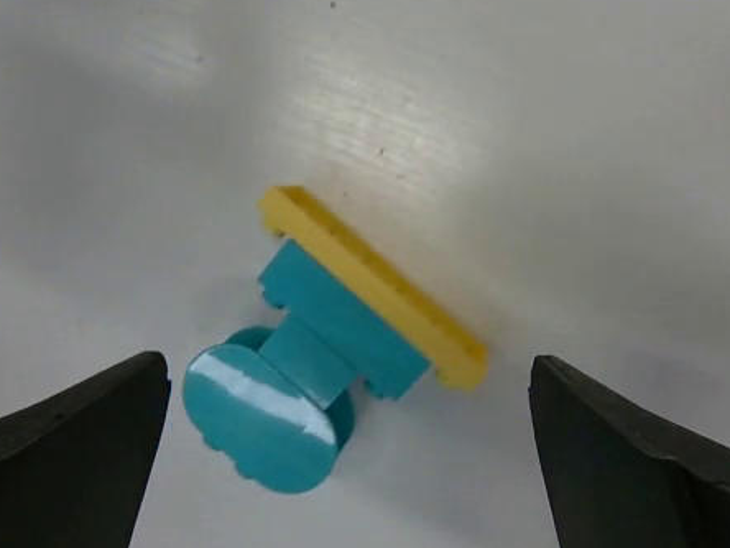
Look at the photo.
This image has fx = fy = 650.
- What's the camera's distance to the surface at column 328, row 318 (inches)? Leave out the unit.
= 8.5
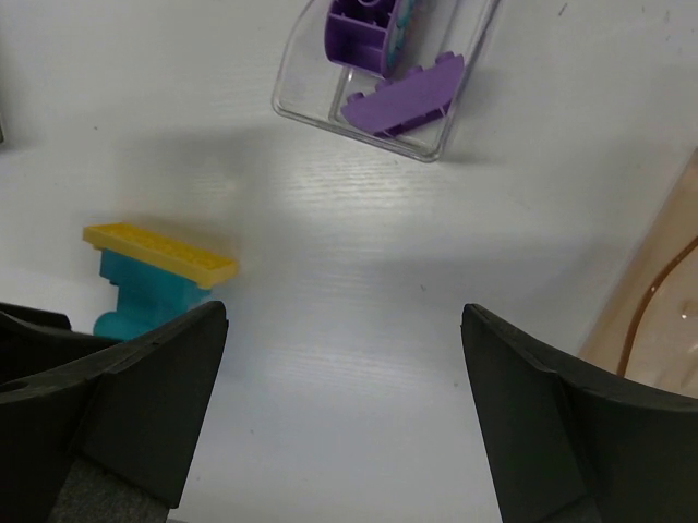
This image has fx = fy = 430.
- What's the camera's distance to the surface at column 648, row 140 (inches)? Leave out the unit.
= 8.3
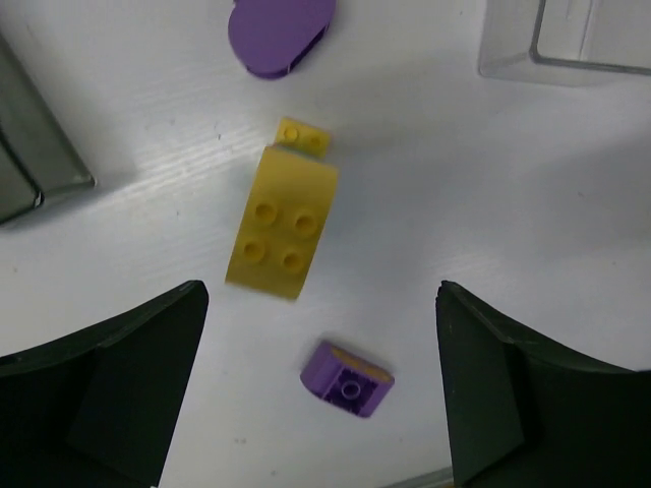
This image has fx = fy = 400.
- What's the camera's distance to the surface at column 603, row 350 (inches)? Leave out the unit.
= 12.3
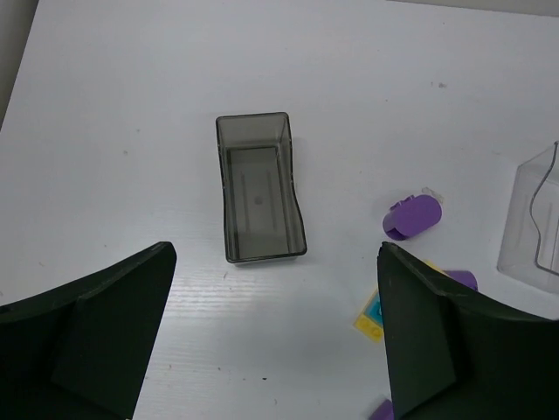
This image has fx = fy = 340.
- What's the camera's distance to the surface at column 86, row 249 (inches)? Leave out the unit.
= 15.2
